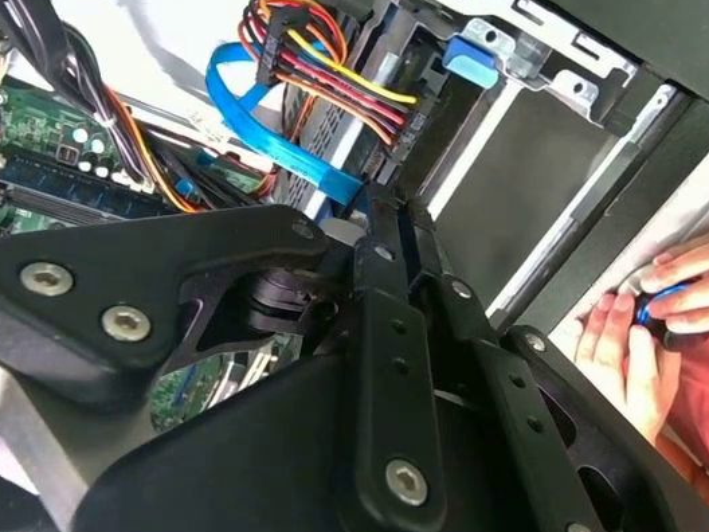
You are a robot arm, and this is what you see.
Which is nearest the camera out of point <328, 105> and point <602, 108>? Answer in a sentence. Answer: Comparing point <328, 105> with point <602, 108>, the nearer to the camera is point <602, 108>.
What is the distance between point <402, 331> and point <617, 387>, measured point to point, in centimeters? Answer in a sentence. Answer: Measured in 3D, the distance from point <402, 331> to point <617, 387> is 41.4 centimetres.
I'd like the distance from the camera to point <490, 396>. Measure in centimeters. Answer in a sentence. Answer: In camera coordinates, point <490, 396> has a depth of 9.0 centimetres.
